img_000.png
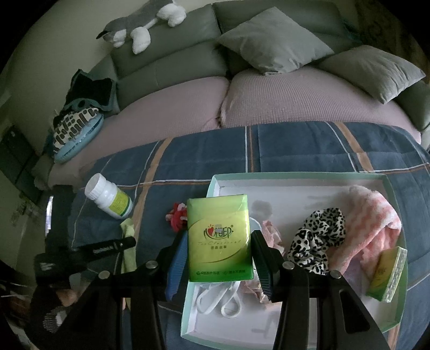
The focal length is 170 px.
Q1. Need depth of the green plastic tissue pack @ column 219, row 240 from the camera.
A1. 10.8 cm.

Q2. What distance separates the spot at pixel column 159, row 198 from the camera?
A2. 29.0 cm.

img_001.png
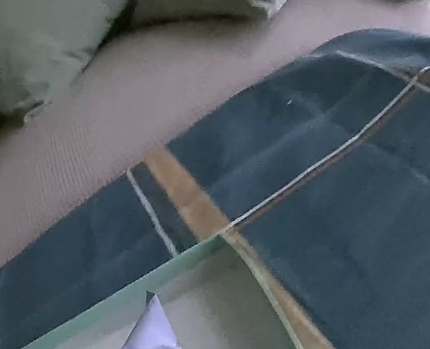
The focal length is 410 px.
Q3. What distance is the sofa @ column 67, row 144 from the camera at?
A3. 51.9 cm.

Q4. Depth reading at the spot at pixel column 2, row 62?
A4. 65.6 cm.

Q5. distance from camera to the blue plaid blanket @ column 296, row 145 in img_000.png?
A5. 27.5 cm.

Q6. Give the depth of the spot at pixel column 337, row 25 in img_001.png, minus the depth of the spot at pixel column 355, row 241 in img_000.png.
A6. 36.2 cm.

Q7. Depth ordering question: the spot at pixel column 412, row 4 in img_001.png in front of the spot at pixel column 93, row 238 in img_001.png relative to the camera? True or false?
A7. False.

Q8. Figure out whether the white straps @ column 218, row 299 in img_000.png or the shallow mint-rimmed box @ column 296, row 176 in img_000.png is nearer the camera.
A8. The white straps.

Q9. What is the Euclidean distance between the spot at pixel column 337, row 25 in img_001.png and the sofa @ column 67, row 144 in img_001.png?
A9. 38.8 cm.

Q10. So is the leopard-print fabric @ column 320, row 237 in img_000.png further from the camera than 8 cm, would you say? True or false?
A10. True.

